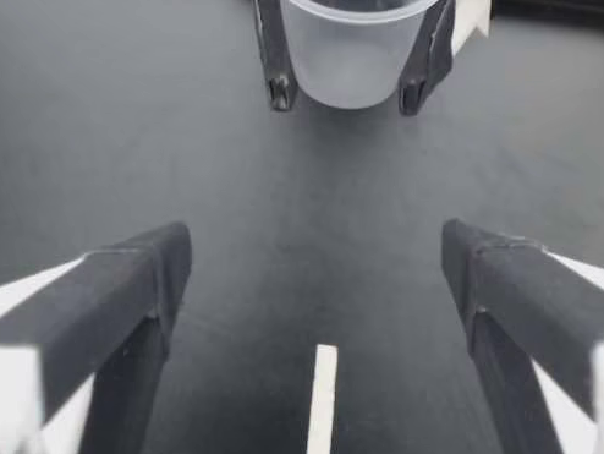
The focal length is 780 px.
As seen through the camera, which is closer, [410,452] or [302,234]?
[410,452]

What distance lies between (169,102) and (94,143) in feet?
0.171

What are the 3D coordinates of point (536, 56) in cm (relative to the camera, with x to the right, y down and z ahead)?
(15.6, -11.4, 51.1)

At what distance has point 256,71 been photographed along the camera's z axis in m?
0.470

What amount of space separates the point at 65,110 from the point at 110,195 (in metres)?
0.072

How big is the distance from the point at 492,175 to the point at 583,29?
0.621ft

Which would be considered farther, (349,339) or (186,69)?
(186,69)

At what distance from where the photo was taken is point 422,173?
419 millimetres

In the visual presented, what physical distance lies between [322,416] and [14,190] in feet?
0.620

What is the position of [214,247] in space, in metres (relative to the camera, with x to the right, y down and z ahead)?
(-0.041, 0.010, 0.369)

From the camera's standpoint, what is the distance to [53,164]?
39.9 cm

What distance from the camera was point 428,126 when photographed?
1.471 ft

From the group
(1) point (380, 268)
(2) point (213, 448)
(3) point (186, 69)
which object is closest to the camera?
(2) point (213, 448)

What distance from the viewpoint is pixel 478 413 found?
1.048 feet

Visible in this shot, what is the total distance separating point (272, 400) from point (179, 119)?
0.183 meters

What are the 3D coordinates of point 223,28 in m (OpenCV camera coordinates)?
(-0.051, -0.127, 0.499)

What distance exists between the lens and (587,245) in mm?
393

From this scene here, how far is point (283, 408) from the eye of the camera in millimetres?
314

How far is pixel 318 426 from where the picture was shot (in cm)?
30.9

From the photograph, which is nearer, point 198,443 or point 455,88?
point 198,443

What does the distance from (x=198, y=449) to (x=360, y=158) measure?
0.187m

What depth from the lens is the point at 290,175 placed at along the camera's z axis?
409mm

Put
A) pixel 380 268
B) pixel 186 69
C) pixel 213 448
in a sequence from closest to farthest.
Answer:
pixel 213 448, pixel 380 268, pixel 186 69
